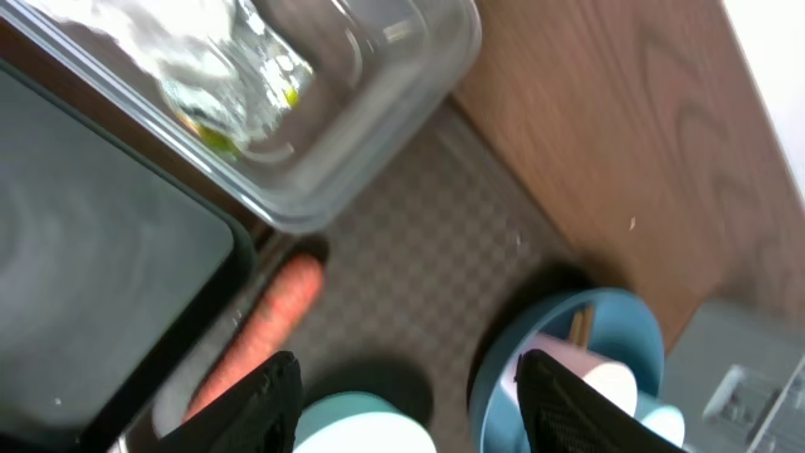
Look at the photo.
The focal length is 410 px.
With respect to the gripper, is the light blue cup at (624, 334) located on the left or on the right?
right
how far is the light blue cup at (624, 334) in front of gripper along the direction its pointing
226mm
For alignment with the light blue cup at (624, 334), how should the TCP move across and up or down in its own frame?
right by 204mm / down by 184mm
